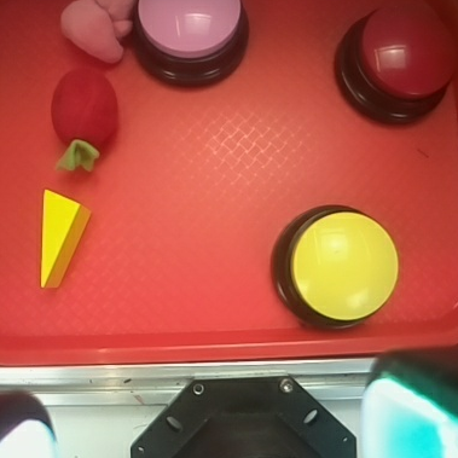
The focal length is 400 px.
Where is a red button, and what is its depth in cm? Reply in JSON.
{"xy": [400, 54], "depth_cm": 26.1}
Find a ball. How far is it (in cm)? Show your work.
Pixel: (86, 106)
Endpoints: (84, 67), (84, 140)
Size in the image = 140 - 67 = 73 px
Real size ≈ 4.8 cm
Distance = focal length · real size / size in the image = 400 · 4.8 / 73 = 26.3 cm
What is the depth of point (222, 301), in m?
0.281
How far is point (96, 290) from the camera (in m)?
0.279
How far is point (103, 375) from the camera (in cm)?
27.6
